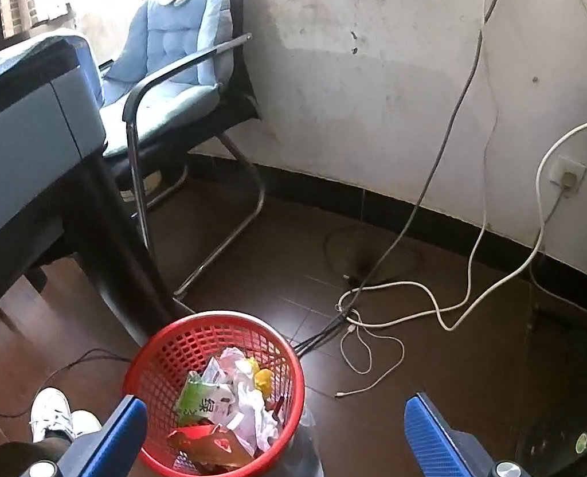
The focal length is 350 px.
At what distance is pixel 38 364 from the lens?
32.30 inches

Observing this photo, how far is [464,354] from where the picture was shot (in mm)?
803

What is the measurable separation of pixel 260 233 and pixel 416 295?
20.40 inches

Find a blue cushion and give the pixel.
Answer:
[177,55]

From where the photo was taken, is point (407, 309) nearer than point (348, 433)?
No

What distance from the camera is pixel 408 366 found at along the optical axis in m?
0.788

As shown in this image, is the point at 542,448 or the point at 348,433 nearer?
the point at 542,448

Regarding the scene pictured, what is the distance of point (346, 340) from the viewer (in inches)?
33.31

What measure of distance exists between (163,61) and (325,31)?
48.4cm

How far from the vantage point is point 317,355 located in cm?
82.0

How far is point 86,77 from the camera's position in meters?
0.246

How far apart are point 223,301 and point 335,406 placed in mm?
421

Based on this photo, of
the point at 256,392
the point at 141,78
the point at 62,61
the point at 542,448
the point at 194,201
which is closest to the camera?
the point at 62,61

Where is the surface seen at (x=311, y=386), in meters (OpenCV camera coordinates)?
(0.044, 0.339, 0.764)

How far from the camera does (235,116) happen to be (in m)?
0.914

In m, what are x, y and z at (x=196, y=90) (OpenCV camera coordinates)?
(-0.226, -0.366, 0.786)

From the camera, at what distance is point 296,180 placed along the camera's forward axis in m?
1.210

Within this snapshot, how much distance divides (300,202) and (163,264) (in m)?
0.510
